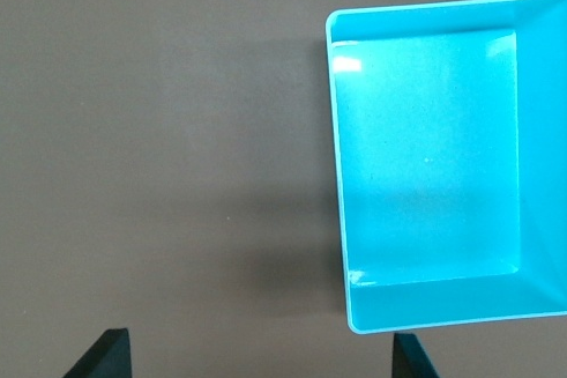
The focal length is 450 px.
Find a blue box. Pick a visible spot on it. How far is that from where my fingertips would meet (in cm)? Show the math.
Where the fingertips would meet: pixel (265, 343), depth ~ 16.4 cm
Blue box: pixel (455, 95), depth ~ 52.8 cm
Forward = object depth - fingertip depth = 52.8 - 16.4 = 36.4 cm
Right of the fingertips ~ 20.1 cm
Down from the fingertips ~ -16.1 cm
Distance = sqrt(forward**2 + right**2 + down**2) = sqrt(36.4**2 + 20.1**2 + (-16.1)**2) = 44.6 cm
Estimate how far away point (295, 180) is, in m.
0.538
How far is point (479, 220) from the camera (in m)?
0.549
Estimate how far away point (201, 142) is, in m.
0.530
